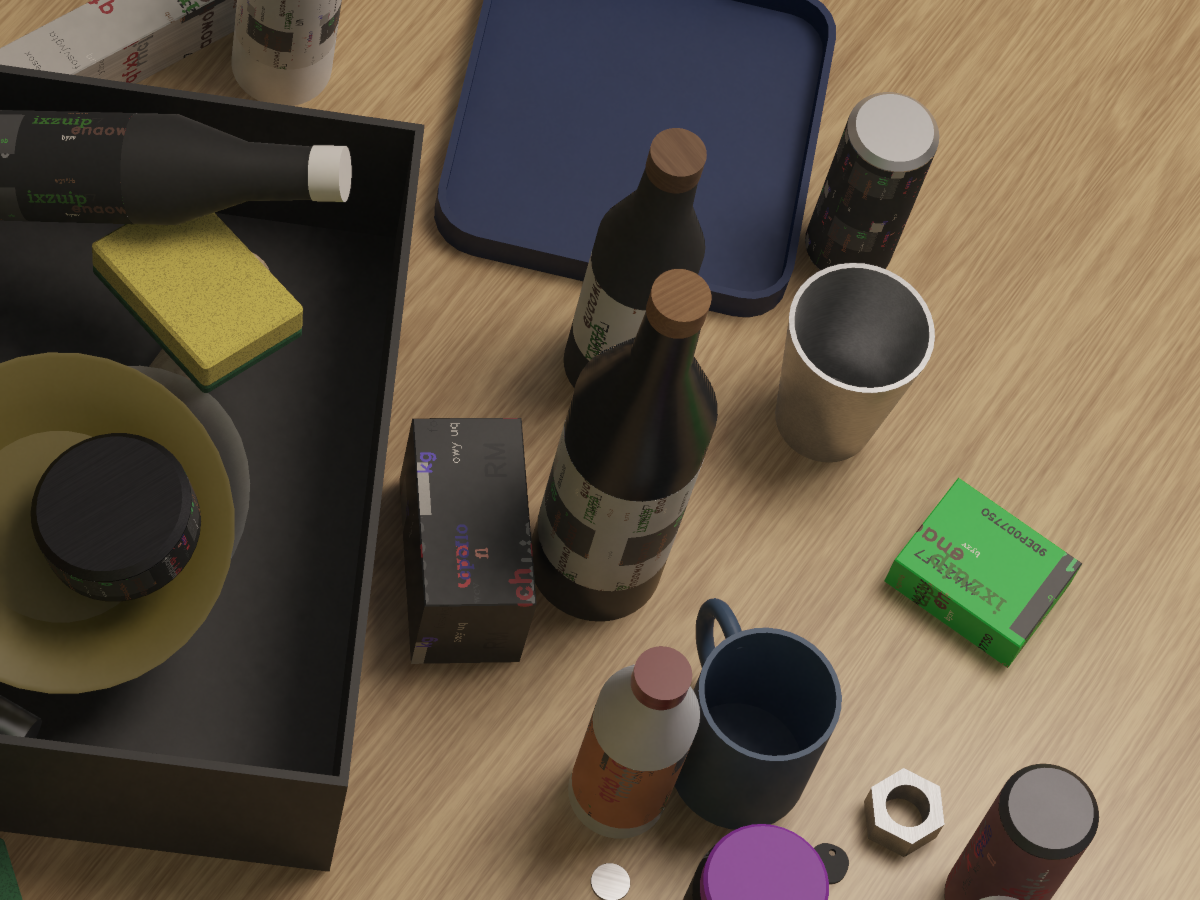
Operator: Distance of the bottle at [635, 745] from the lens?
[1] 2.66 metres [2] 1.90 metres
Robot: 2
Operator: Please determine whether the tray at [600, 113] is closer to the camera than the can at [116, 517].
[1] No [2] Yes
Robot: 1
Operator: Between the can at [116, 517] and point [771, 721], how far is it?
[1] 0.12 metres [2] 0.39 metres [3] 0.26 metres [4] 0.17 metres
Robot: 2
Operator: distance the bottle at [635, 745] and the tray at [600, 113]
[1] 1.04 metres [2] 0.10 metres [3] 0.22 metres [4] 0.47 metres
Robot: 4
Operator: distance from camera to point [889, 185]?
[1] 2.08 metres [2] 4.01 metres
Robot: 1
Operator: Range to point [385, 611]?
[1] 6.94 metres [2] 3.77 metres [3] 2.04 metres
Robot: 3
